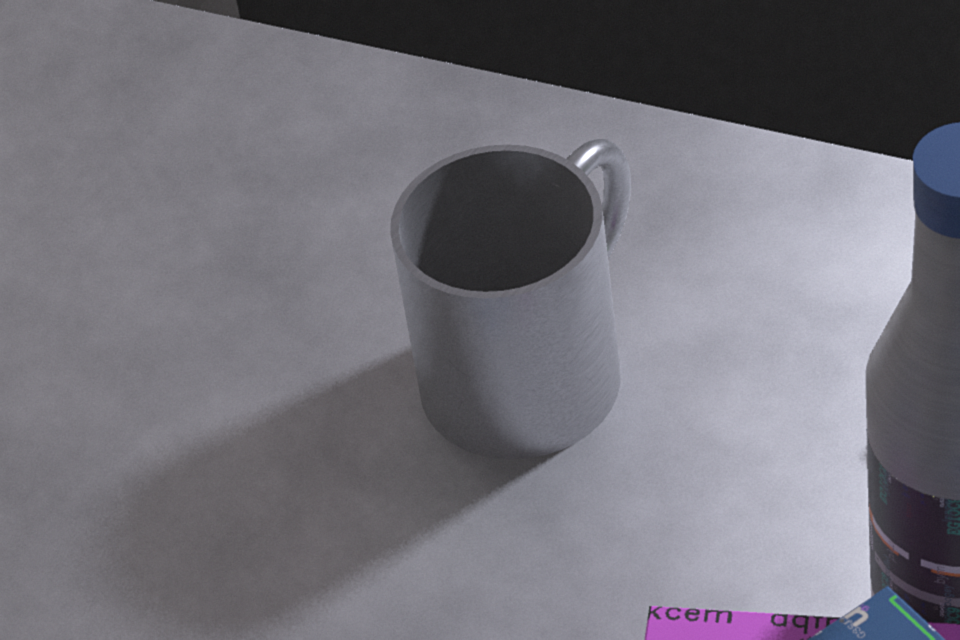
The depth at the mug located at x=526, y=338 is 43.2 inches.
distance from the spot at x=906, y=592 to the mug located at x=526, y=338 is roughly 6.6 inches
The spot at x=570, y=432 appears at a camera distance of 44.9 inches.
